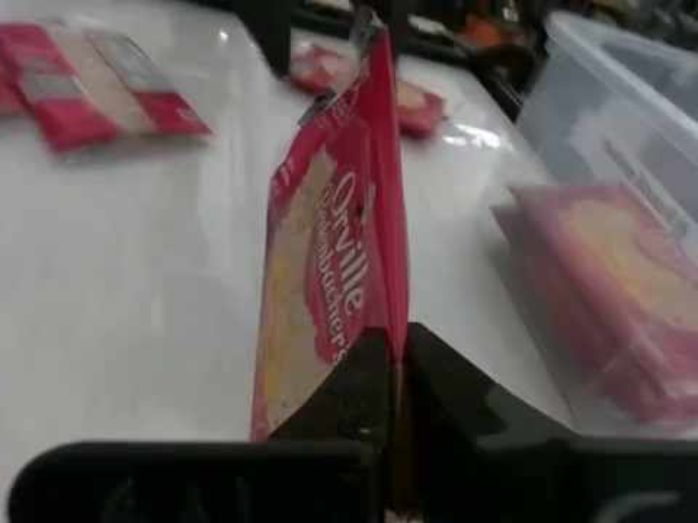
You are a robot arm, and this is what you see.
From the lens, point <566, 217> is about 0.278 meters away.
From the lens, the bin at <658, 146> is about 0.219 meters away.
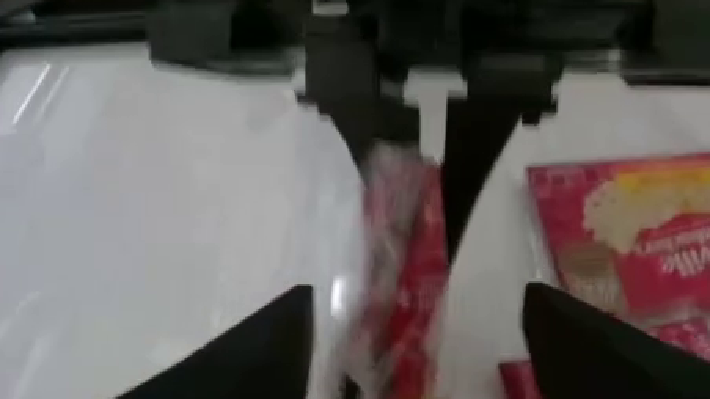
From the lens, point <654, 368> is about 0.064 meters away.
From the lens, point <184, 325> is about 0.286 meters away.
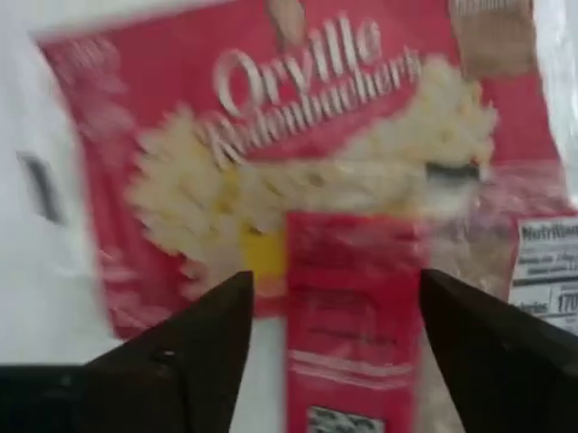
From the lens, point <344, 100> is about 0.115 meters away.
From the lens, point <246, 63> is about 0.115 meters away.
